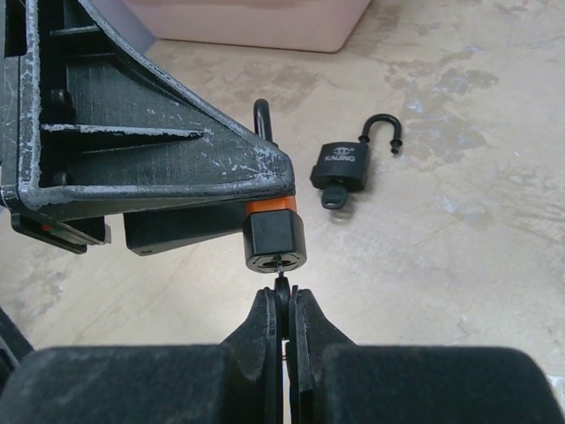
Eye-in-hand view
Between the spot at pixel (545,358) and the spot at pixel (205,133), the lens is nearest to the spot at pixel (205,133).
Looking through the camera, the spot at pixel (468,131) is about 38.9 cm away.
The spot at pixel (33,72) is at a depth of 12.0 cm.
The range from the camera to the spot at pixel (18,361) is 45.9 cm.
